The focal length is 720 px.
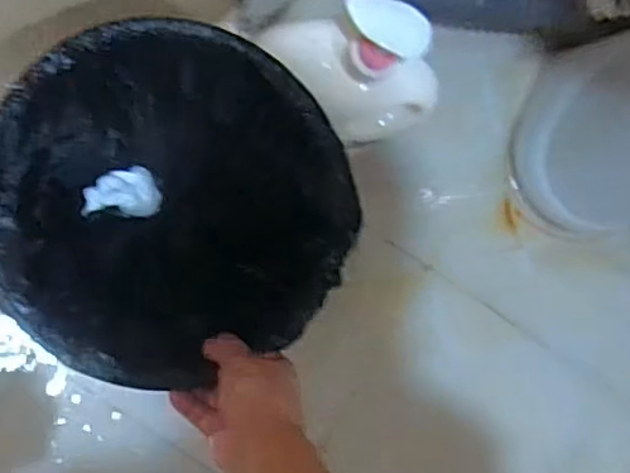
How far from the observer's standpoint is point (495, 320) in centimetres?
81.9

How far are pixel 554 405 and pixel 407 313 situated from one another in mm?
185

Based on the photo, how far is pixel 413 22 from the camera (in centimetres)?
46.3

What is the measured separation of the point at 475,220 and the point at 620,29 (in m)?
0.221

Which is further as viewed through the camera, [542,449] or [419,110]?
[542,449]

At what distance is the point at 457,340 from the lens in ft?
2.629

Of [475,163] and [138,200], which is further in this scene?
[475,163]

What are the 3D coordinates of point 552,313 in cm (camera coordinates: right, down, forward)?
(24.3, 8.0, 83.6)

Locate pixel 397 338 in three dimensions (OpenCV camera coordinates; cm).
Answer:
(7.9, 10.5, 78.8)

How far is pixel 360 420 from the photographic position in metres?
0.785

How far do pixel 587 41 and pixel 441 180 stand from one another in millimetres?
185

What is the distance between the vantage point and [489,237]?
81.6 centimetres

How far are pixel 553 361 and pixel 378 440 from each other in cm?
20.6

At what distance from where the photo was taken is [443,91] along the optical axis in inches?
30.37

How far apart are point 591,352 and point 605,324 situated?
0.033m

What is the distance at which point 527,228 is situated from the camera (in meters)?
0.821

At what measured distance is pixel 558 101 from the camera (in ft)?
2.533

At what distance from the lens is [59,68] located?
45.3cm

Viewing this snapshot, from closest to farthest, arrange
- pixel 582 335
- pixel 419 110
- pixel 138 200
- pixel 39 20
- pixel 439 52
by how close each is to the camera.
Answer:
pixel 39 20 < pixel 419 110 < pixel 138 200 < pixel 439 52 < pixel 582 335

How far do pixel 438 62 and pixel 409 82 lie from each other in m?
0.219

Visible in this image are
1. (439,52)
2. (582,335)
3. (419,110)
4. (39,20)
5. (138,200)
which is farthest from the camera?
(582,335)

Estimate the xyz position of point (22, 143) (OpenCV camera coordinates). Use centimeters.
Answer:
(-20.3, -6.5, 47.0)

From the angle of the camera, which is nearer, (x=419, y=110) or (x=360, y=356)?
(x=419, y=110)
